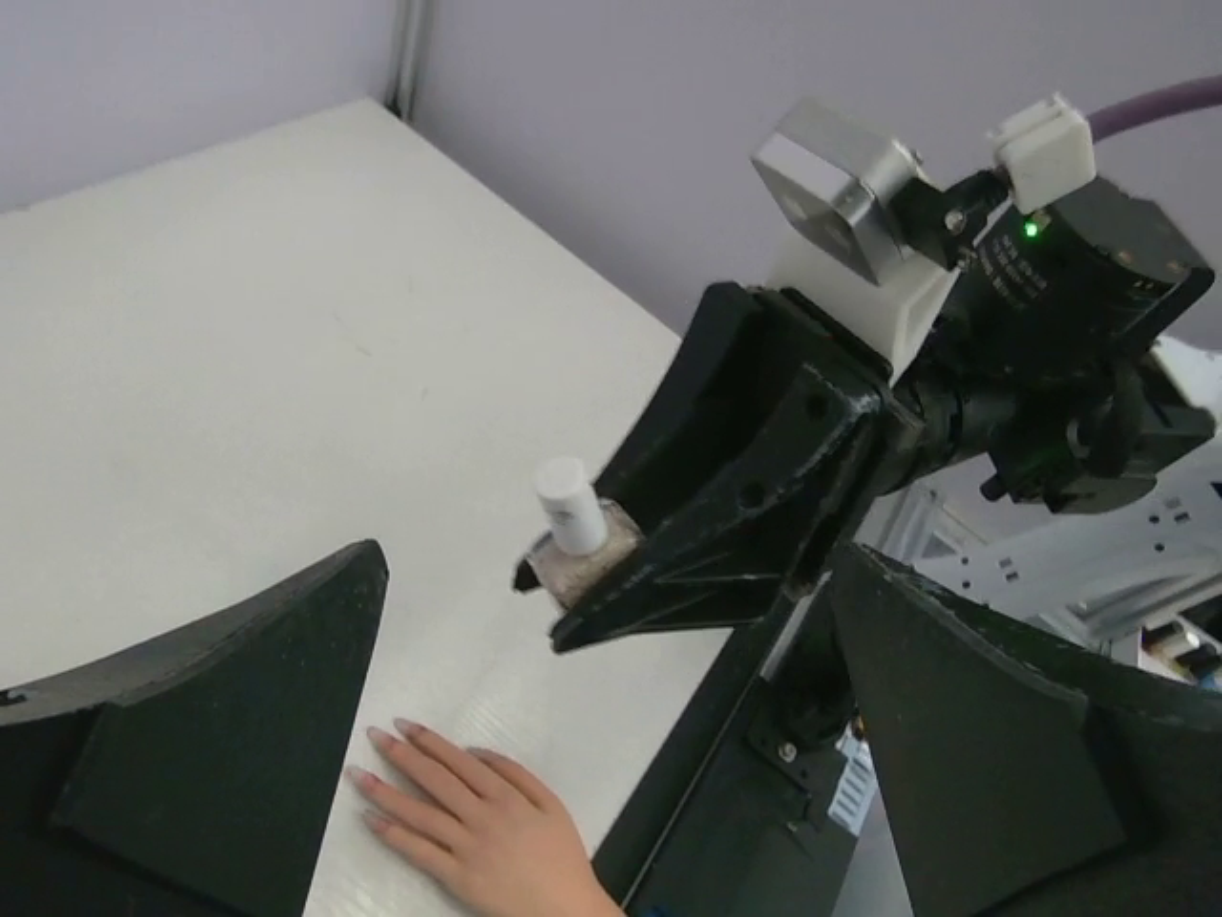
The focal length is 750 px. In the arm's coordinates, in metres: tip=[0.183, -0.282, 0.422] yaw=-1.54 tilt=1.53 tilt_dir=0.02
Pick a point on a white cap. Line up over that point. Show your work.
White cap: pixel (562, 482)
Going straight down, the gripper lands at: (386, 871)
Offset right in the picture: about 0.003 m
Offset up in the picture: about 0.049 m
Picture right, in the arm's axes = (cos(yaw), sin(yaw)) = (cos(-1.54), sin(-1.54)) = (0.031, -1.000)
Picture up, in the arm's axes = (-sin(yaw), cos(yaw)) = (1.000, 0.031)
Move = offset right * picture right + offset up * picture up = 0.003 * (0.031, -1.000) + 0.049 * (1.000, 0.031) = (0.049, -0.001) m
Goal = tip + move = (0.183, -0.282) + (0.049, -0.001) = (0.232, -0.283) m
Length of the move = sqrt(0.049^2 + (-0.001)^2) = 0.049 m
Already lined up (within 0.02 m)? 0.049 >= 0.02, so no
